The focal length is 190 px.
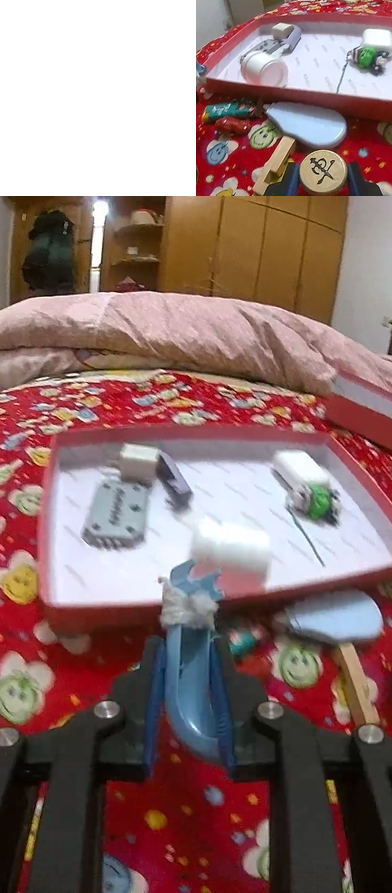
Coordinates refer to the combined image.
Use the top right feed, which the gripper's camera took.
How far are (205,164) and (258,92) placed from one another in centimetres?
9.4

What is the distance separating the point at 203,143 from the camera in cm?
19.5

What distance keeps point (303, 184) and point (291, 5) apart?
0.621 m

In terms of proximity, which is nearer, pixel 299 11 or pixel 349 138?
pixel 349 138

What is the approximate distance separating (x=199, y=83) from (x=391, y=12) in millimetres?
450

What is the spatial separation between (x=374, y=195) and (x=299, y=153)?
8.9 centimetres

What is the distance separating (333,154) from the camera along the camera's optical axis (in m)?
0.115

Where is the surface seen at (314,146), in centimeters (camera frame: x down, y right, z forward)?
(3.9, 1.6, 14.9)

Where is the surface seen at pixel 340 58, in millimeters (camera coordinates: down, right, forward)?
(-52, 58, 238)

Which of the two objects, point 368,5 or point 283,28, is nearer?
point 283,28

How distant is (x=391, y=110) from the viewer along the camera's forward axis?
0.460 ft

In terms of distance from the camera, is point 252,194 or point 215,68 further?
point 215,68

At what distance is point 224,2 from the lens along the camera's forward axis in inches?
56.06

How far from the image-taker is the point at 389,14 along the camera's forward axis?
39.7 cm

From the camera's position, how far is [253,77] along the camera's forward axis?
0.199m

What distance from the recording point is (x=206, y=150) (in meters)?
0.187

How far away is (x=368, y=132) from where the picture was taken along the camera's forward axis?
6.19 inches
